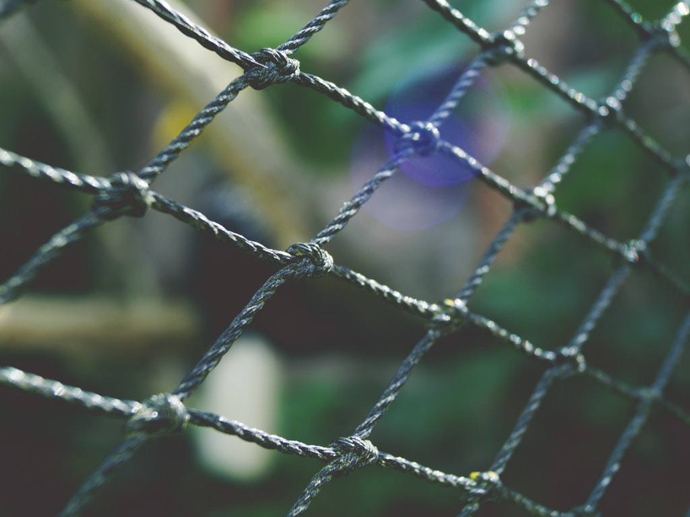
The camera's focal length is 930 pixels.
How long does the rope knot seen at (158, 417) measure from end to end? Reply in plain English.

I'd put the rope knot seen at (158, 417) at 0.011 meters.

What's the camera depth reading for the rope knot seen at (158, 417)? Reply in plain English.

Around 0.161 meters.

